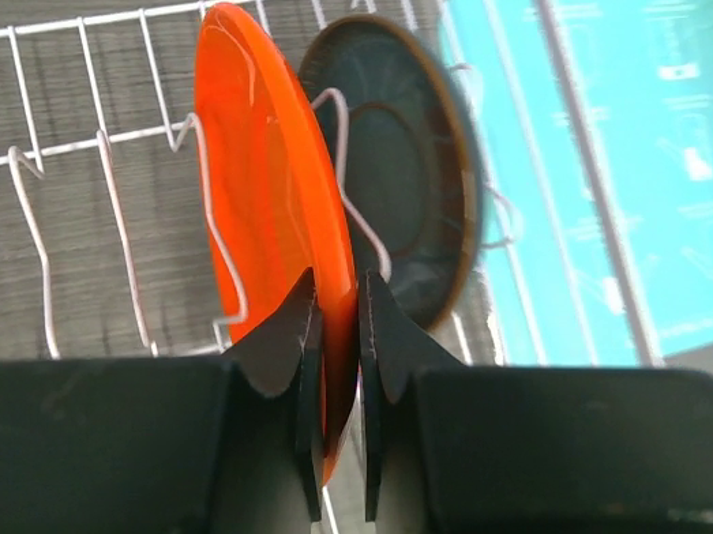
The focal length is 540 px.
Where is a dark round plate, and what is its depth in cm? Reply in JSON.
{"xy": [413, 170], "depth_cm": 21.3}
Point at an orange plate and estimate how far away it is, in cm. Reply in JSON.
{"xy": [277, 205], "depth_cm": 18.3}
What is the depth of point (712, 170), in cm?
35.7
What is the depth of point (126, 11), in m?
0.284
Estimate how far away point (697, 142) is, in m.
0.356
